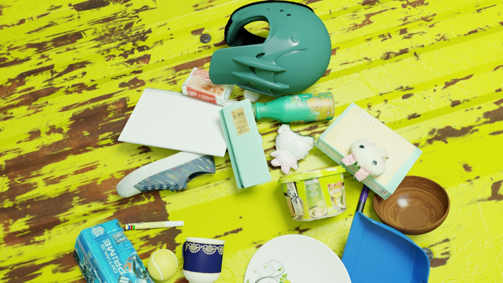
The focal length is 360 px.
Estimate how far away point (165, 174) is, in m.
0.79
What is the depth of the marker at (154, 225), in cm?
83.1
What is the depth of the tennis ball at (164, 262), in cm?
78.2
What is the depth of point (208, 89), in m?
0.87
